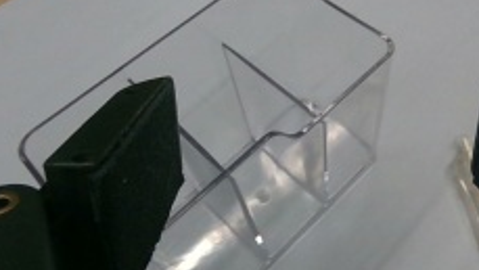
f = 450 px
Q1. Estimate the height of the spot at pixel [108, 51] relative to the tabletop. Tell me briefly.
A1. Its height is 0.0 in.

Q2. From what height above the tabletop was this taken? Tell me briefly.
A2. It's 8.6 in up.

